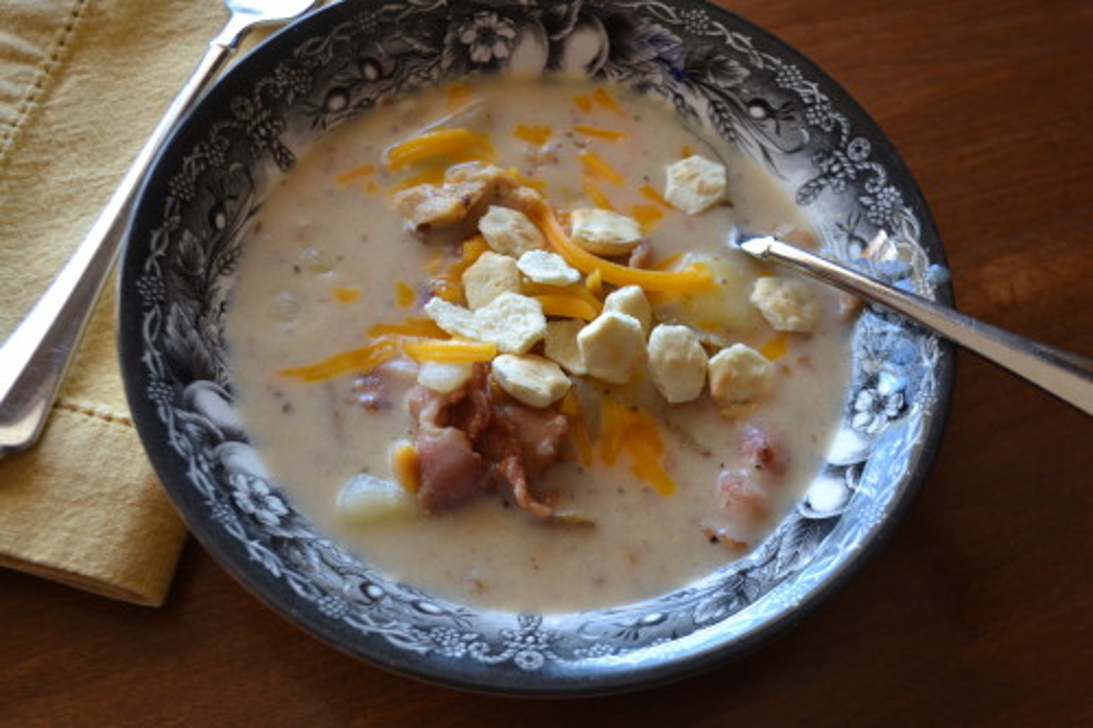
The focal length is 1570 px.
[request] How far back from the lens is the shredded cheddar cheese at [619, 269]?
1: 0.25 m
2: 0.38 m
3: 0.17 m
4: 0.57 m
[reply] 2
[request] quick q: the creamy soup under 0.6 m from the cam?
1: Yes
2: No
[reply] 1
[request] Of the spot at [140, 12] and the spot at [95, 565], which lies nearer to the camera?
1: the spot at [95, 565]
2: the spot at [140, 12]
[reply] 1
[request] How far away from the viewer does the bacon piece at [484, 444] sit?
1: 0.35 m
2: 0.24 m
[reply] 1
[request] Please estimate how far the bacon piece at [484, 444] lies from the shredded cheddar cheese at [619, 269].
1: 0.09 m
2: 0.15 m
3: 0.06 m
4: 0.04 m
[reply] 3
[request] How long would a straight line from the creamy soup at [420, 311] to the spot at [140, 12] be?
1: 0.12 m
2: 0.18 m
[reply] 1
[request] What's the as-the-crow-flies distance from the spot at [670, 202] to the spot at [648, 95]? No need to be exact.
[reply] 0.04 m.
